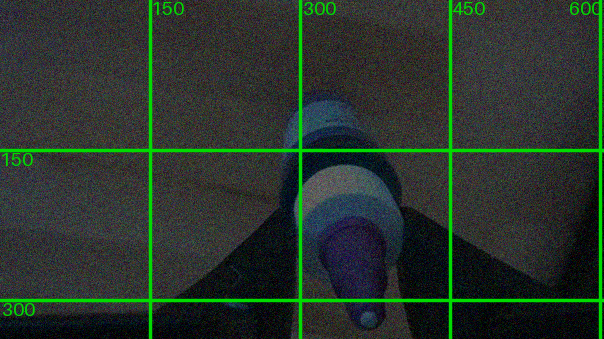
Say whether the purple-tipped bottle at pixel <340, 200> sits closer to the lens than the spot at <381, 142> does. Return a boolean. True
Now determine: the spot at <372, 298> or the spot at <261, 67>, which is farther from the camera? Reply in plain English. Looking at the spot at <372, 298> and the spot at <261, 67>, the one further back is the spot at <261, 67>.
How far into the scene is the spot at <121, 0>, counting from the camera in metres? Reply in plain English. The spot at <121, 0> has a depth from the camera of 0.188 m.
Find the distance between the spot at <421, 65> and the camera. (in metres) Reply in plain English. Relative to the camera, the spot at <421, 65> sits at a depth of 0.187 m.
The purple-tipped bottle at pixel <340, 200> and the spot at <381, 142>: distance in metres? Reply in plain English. The vector from the purple-tipped bottle at pixel <340, 200> to the spot at <381, 142> has a length of 0.116 m.
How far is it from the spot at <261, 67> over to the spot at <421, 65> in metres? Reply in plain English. The distance separating the spot at <261, 67> and the spot at <421, 65> is roughly 0.075 m.
